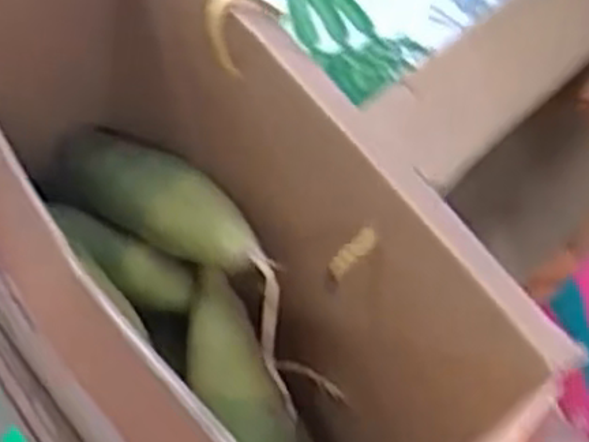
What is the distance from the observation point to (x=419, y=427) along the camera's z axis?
1.811 feet

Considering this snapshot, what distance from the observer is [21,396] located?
0.67m

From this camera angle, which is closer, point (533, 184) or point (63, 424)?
point (63, 424)

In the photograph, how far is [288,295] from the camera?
588mm

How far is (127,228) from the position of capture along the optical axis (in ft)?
2.02

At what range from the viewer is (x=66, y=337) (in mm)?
462

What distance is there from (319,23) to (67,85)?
1.104 ft

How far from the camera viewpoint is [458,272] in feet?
1.51

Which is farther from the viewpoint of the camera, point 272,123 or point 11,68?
point 11,68

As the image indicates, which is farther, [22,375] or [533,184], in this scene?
[533,184]

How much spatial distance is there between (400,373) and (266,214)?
125 mm

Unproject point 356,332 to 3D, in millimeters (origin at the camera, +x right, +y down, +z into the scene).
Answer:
(37, 68, 564)

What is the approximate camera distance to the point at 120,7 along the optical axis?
51.9 cm

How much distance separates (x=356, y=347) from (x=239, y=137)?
146 millimetres

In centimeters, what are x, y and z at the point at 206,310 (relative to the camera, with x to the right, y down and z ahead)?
(-5.6, 5.7, 58.3)

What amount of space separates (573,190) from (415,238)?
584 mm

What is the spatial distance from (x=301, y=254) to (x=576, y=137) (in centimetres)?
56.9

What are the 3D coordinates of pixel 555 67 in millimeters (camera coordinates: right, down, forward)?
(228, -134, 842)

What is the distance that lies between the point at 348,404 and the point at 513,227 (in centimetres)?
42.3

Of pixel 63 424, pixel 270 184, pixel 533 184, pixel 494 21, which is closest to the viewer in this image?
pixel 270 184

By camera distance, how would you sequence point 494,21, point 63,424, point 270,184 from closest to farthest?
point 270,184
point 63,424
point 494,21

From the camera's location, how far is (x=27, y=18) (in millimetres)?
529

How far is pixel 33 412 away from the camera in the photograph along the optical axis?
0.65 m
